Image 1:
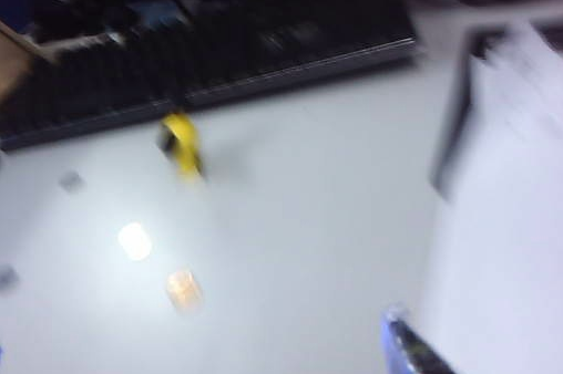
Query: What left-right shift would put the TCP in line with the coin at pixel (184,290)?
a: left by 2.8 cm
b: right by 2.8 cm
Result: a
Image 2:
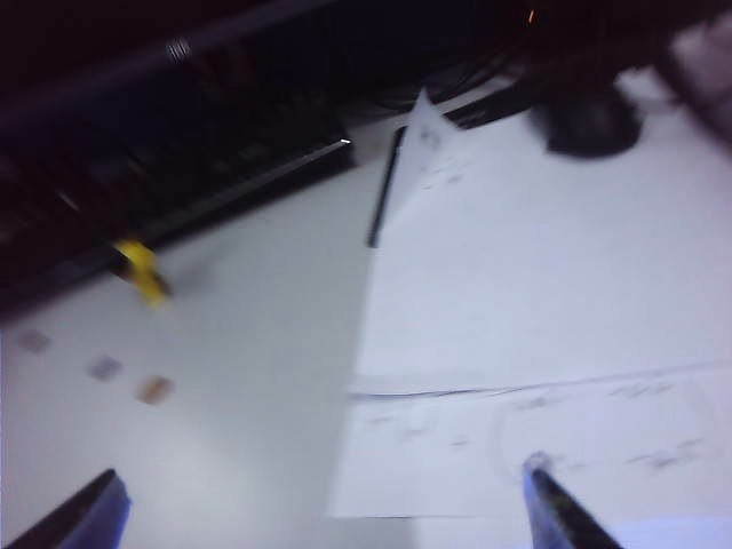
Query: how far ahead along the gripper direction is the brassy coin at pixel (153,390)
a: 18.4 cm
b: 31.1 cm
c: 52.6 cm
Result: a
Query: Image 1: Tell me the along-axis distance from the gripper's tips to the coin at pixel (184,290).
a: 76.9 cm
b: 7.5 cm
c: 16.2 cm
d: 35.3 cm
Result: c
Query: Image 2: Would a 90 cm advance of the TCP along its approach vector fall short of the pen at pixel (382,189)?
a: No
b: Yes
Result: a
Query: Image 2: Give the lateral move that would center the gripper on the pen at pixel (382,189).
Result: right by 1.0 cm
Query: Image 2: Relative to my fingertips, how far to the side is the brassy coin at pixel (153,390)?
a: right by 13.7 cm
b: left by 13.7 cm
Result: b
